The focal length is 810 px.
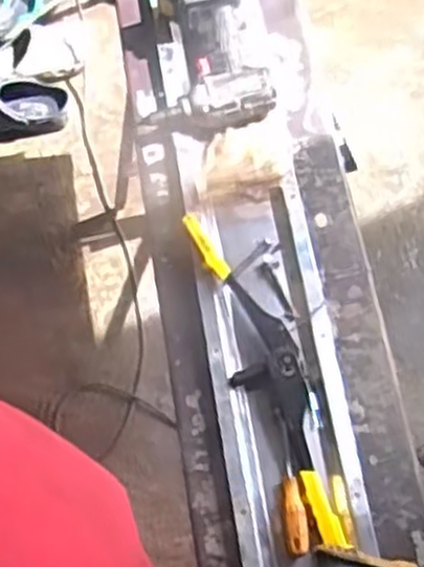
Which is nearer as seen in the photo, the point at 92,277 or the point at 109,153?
the point at 92,277

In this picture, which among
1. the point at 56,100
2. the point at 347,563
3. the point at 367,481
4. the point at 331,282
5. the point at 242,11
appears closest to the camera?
the point at 347,563

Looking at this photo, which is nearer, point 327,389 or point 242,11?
point 327,389

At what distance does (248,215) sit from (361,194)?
0.60 meters

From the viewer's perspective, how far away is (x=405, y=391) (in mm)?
1460

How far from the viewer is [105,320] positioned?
1.59 m

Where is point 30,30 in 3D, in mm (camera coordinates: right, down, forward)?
(-388, -537, 1805)

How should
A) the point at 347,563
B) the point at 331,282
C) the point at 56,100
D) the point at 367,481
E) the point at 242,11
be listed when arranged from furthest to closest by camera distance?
the point at 56,100, the point at 242,11, the point at 331,282, the point at 367,481, the point at 347,563

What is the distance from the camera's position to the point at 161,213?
42.95 inches

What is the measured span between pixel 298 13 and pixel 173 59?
0.669 feet

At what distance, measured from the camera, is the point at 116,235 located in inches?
64.89

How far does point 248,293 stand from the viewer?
103.8 centimetres

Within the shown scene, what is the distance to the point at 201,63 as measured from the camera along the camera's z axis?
1.14m

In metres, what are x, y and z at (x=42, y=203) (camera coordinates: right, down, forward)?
(-0.349, -0.162, 1.700)

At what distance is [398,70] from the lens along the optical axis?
1775 millimetres

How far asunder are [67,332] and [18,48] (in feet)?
2.13

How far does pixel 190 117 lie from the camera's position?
1111mm

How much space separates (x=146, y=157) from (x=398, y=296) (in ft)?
2.08

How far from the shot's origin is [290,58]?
117.9 cm

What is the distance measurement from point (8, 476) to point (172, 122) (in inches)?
32.75

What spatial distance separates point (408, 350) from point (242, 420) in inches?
25.09

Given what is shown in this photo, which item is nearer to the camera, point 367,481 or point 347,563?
point 347,563

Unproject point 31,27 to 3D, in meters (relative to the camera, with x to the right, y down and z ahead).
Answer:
(-0.387, -0.545, 1.811)
